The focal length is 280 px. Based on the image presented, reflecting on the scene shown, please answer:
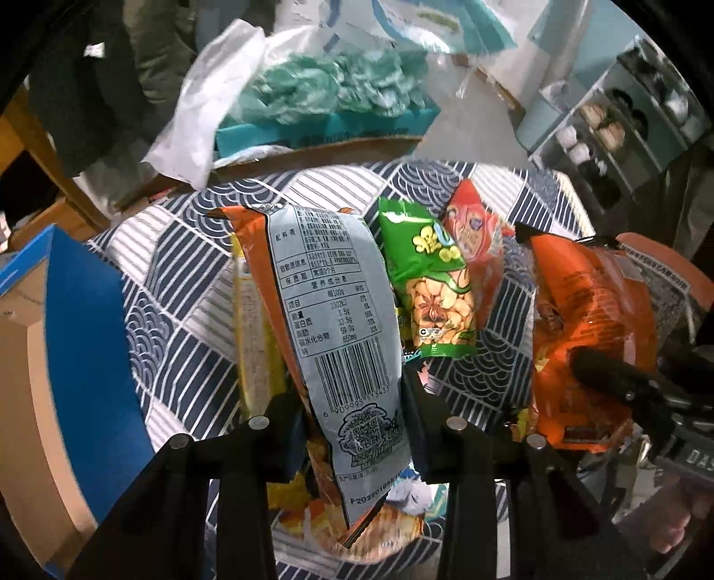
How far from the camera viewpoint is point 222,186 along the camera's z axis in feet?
0.723

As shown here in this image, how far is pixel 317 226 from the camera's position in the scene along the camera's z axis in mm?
102

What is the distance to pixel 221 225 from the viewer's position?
219 millimetres

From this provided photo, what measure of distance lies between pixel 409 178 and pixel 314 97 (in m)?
0.134

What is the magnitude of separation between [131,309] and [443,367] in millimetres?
302

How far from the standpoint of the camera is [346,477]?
91 millimetres

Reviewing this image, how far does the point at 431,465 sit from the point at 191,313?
20.3 cm

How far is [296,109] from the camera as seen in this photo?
23.6cm

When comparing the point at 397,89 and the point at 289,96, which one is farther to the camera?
the point at 397,89

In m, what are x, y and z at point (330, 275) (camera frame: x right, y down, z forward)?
(-0.009, -0.009, 0.099)

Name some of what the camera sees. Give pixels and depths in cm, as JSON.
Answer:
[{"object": "red packet", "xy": [473, 232], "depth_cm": 24.0}, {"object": "grey-backed snack bag", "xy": [330, 312], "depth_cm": 9.6}, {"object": "green peanut bag", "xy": [433, 285], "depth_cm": 19.0}]

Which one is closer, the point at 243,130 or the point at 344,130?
the point at 243,130

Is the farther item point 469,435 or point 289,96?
point 289,96

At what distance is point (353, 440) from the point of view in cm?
9.3

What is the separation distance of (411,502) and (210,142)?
43.2 centimetres

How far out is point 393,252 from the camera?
195mm

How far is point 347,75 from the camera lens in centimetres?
26.8

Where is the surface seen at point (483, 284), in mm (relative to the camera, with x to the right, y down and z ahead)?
(117, -15, 231)
